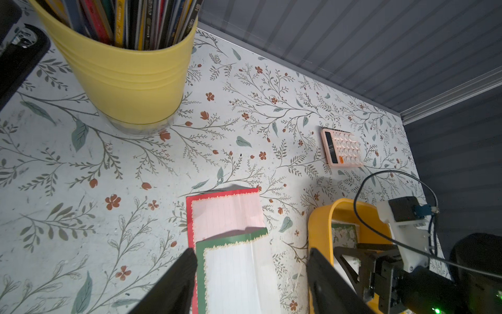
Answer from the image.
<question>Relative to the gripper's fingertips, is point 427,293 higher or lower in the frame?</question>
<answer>Lower.</answer>
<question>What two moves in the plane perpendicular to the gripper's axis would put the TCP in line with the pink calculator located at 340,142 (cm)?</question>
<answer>21.9 cm to the right / 7.5 cm down.</answer>
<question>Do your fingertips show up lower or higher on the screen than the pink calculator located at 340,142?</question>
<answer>Lower.</answer>
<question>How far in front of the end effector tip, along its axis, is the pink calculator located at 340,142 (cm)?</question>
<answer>Approx. 33.4 cm.</answer>
